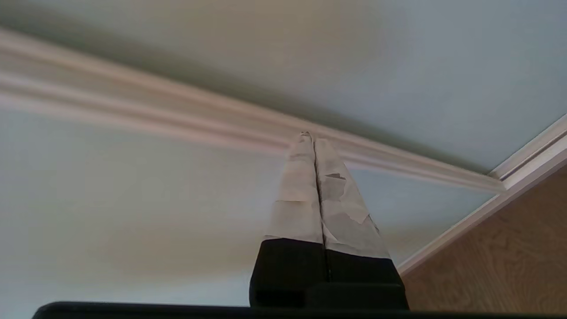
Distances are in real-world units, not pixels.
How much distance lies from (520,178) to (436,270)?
1.039 feet

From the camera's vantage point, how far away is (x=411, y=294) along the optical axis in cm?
77.7

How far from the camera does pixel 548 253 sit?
59.8 cm

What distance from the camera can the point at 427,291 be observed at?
75.4 cm

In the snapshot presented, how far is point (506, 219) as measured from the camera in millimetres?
656

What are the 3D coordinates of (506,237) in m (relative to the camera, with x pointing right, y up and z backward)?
(0.514, -0.178, -0.650)

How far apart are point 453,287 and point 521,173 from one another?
333 mm

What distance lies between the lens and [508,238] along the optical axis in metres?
0.648

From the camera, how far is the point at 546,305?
1.926 ft

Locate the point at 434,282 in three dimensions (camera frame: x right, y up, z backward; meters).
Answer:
(0.396, -0.321, -0.745)

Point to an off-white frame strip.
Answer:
(176,120)

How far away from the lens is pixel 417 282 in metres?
0.776

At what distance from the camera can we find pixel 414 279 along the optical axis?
0.783m
